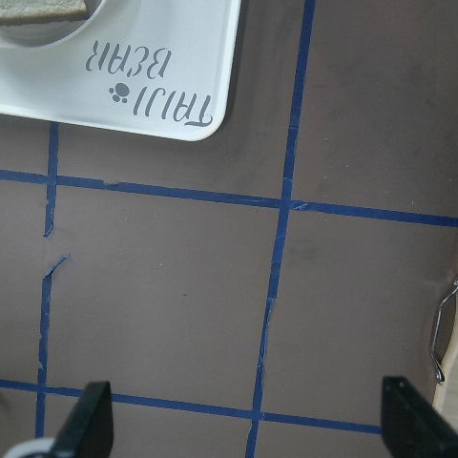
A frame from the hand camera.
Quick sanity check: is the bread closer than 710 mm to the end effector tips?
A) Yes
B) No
A)
